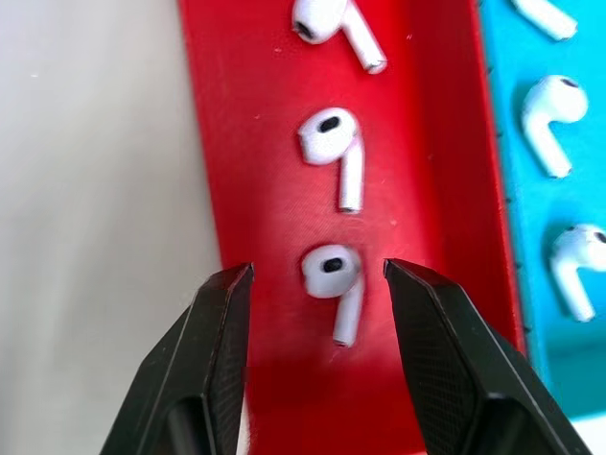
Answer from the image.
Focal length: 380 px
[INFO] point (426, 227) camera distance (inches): 5
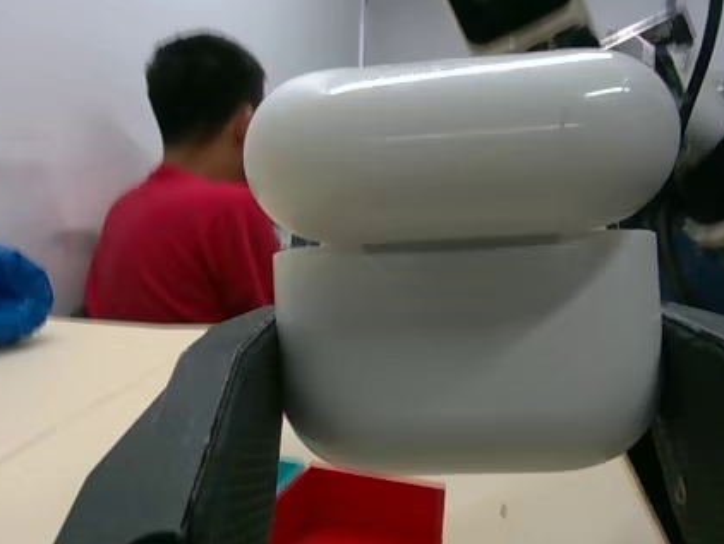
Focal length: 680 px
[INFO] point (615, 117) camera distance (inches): 3
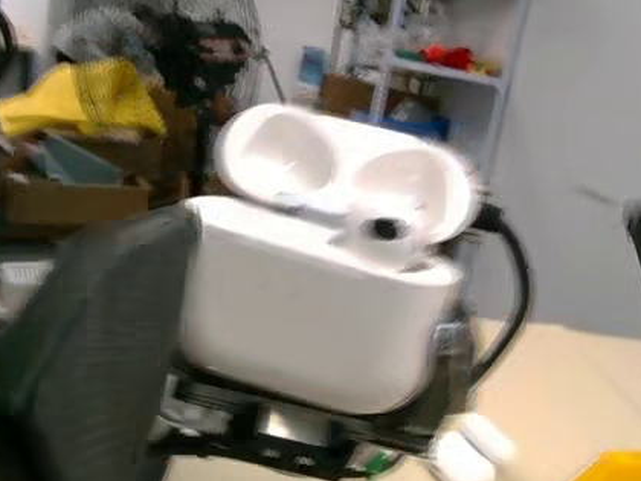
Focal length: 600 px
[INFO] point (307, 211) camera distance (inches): 6
